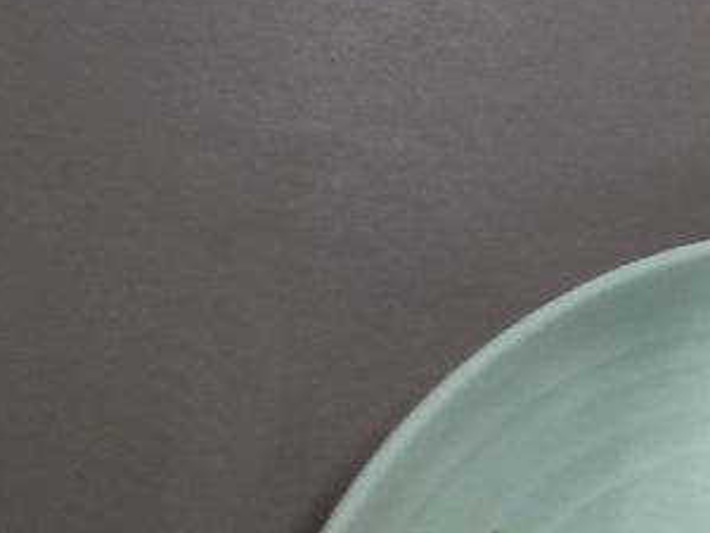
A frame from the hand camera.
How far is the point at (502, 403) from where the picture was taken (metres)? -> Roughly 0.197 metres
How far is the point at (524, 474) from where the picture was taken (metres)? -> Roughly 0.204 metres
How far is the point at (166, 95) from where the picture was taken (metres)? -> Roughly 0.214 metres
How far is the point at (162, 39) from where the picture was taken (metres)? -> Roughly 0.215 metres
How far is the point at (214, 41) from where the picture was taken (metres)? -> Roughly 0.217 metres
